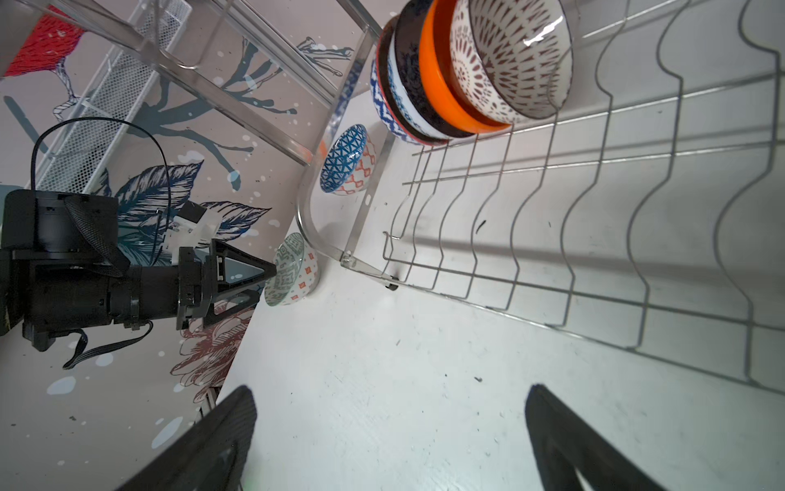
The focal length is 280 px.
- fingertips—the orange bowl at pixel column 448, row 99 distance? Answer in cm. Just the number.
= 19.6
- Before grasping the brown-and-white bowl at pixel column 511, row 39, what lateral and vertical alignment move is needed? Answer in cm. Just the number. Count right and down as positive.
= [10.8, -12.7]
